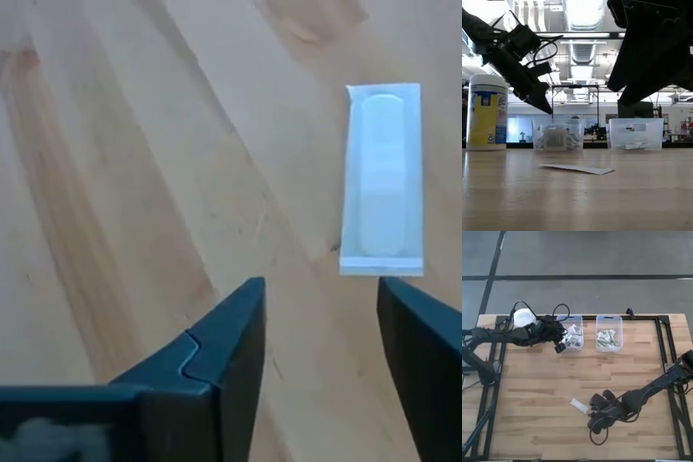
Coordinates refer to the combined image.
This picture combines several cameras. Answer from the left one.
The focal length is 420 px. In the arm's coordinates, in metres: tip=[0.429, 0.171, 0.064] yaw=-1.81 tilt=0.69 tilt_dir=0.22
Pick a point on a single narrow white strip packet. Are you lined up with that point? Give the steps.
Single narrow white strip packet: at (383, 180)
Where the gripper would land if lowered vertically: (374, 312)
Gap right in the picture ≈ 0.005 m
Gap up in the picture ≈ 0.058 m
Picture right, in the arm's axes = (cos(yaw), sin(yaw)) = (cos(-1.81), sin(-1.81)) = (-0.237, -0.972)
Picture up, in the arm's axes = (-sin(yaw), cos(yaw)) = (0.972, -0.237)
Move = gap right × picture right + gap up × picture up = 0.005 × (-0.237, -0.972) + 0.058 × (0.972, -0.237) = (0.055, -0.019) m
Goal = tip + move = (0.429, 0.171) + (0.055, -0.019) = (0.484, 0.152) m
Distance to move = √(0.055² + (-0.019)²) = 0.058 m
Lined up (within 0.02 m)? 0.058 ≥ 0.02, so no
